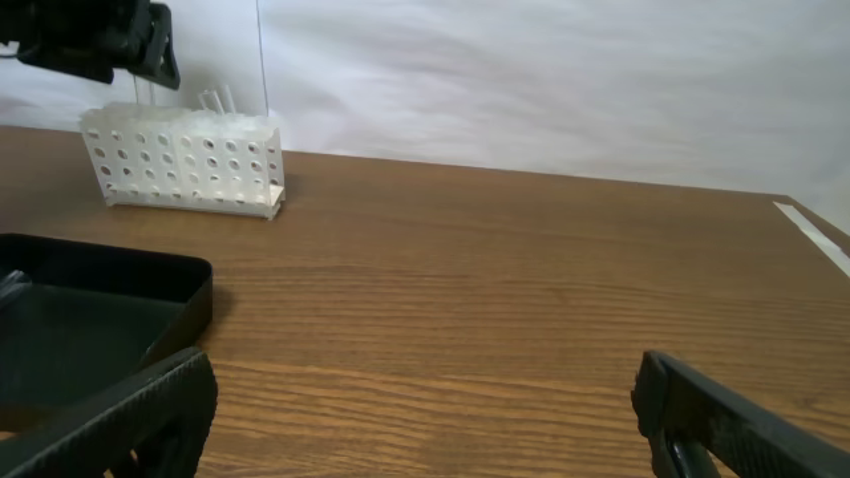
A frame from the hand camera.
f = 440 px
Question: Would the hand remain short of the white perforated rack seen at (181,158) following a 6 inches forward move along its axis?
Answer: Yes

Question: is the white perforated rack on the gripper's right side
Answer: No

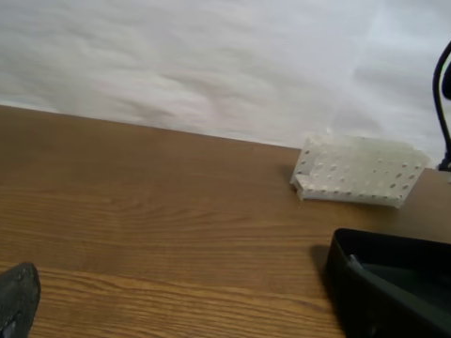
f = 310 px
Question: Would the hand remain short of the white perforated rack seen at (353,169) following a 30 inches forward move along its axis?
Answer: No

Question: is the white perforated rack on the gripper's right side
Answer: Yes

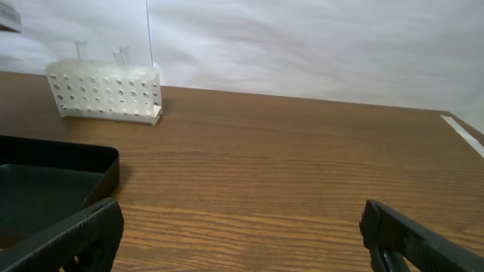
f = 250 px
Question: Would the hand remain short of the white perforated rack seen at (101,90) following a 20 inches forward move along its axis?
Answer: No

Question: is the white perforated rack on the gripper's right side
Answer: No

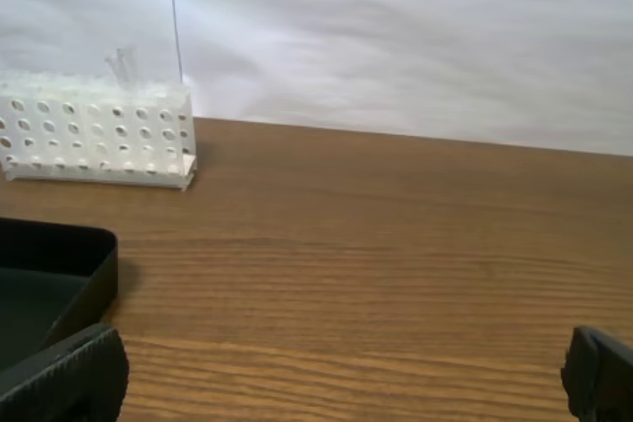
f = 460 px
Question: Would the hand remain short of the black tray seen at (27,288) following a 10 inches forward move along its axis?
Answer: No

Question: is the black tray on the gripper's right side
Answer: No

